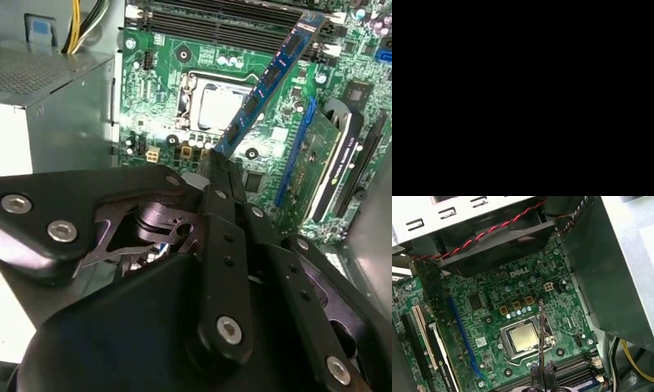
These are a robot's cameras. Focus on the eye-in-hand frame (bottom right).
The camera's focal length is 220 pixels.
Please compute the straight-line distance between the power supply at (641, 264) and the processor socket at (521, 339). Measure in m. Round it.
0.18 m
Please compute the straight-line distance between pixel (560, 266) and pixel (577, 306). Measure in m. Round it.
0.06 m
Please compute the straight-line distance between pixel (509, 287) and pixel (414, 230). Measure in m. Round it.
0.16 m
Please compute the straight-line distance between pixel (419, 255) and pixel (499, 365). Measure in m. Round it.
0.19 m
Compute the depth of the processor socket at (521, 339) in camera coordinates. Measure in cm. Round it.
29 cm
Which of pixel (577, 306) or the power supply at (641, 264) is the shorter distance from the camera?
the power supply at (641, 264)
